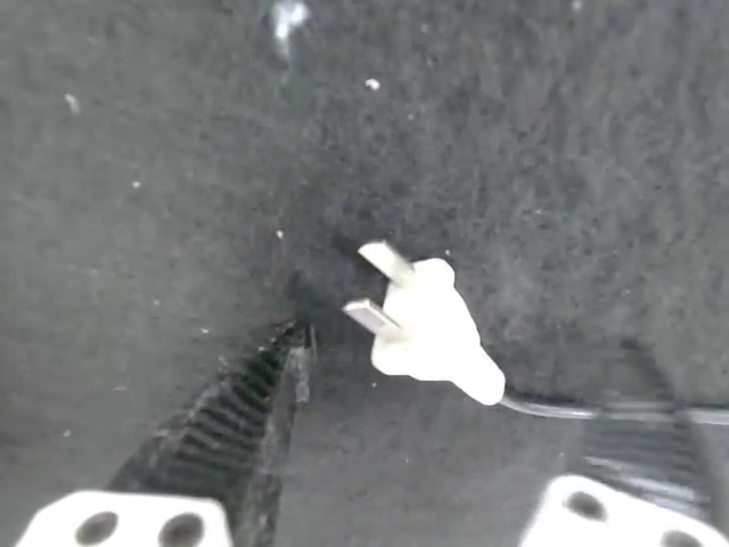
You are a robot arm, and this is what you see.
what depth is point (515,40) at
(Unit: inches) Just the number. 3.6
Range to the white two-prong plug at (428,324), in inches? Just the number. 4.2
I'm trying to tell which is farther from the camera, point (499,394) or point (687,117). point (499,394)
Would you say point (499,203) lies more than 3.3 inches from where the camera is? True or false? True.
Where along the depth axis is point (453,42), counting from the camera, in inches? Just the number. 3.5
